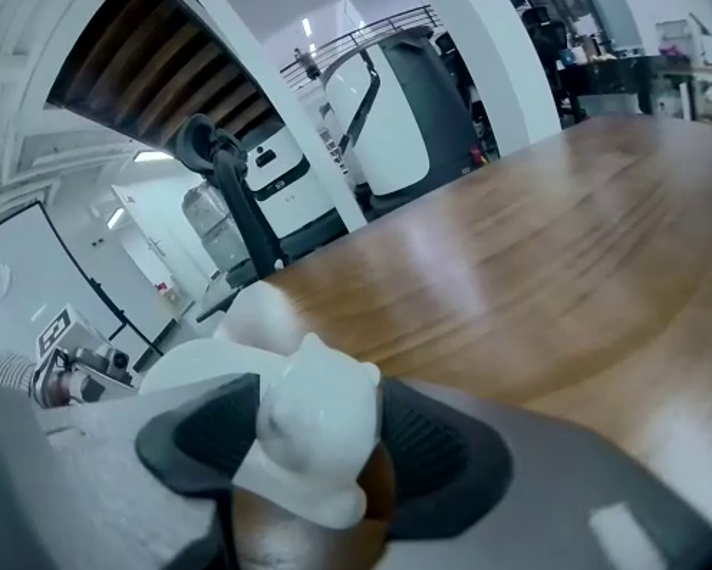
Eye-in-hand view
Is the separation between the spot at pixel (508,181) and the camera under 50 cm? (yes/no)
Yes.
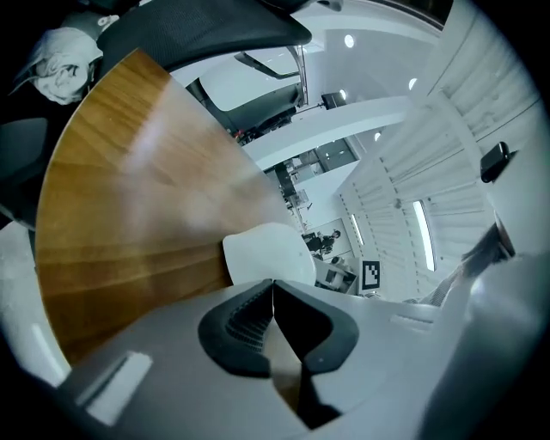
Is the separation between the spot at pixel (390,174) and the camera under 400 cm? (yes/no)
Yes.
